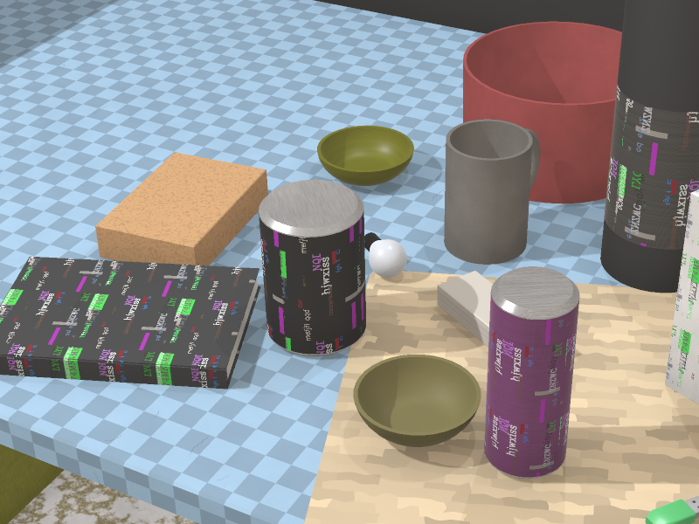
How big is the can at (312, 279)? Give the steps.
Actual span ≈ 12.6 cm
Edge pixels: (310, 180), (314, 355)
Apparent span = √((314 - 310)² + (355 - 180)²) = 175 px
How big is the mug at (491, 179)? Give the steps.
Actual span ≈ 11.5 cm
Edge pixels: (490, 264), (493, 120)
Apparent span = √((493 - 490)² + (264 - 120)²) = 144 px
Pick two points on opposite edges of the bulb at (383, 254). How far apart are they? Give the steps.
Actual span ≈ 2.9 cm
Edge pixels: (376, 273), (389, 239)
Apparent span = √((389 - 376)² + (273 - 239)²) = 36 px
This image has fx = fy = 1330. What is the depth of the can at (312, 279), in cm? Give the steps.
Depth = focal length · actual span / apparent span = 1330 · 12.6 / 175 = 95.8 cm
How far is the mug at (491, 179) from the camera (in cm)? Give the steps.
Depth = focal length · actual span / apparent span = 1330 · 11.5 / 144 = 106.2 cm
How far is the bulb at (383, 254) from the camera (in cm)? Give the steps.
Depth = focal length · actual span / apparent span = 1330 · 2.9 / 36 = 107.1 cm
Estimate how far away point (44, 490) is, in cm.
200.7
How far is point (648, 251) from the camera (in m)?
1.005
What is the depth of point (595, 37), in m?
1.216
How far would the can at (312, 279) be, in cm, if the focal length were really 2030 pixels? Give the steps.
Depth = focal length · actual span / apparent span = 2030 · 12.6 / 175 = 146.2 cm
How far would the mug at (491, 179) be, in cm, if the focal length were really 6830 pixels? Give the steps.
Depth = focal length · actual span / apparent span = 6830 · 11.5 / 144 = 545.5 cm
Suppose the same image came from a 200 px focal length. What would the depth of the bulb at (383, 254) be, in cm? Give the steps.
Depth = focal length · actual span / apparent span = 200 · 2.9 / 36 = 16.1 cm
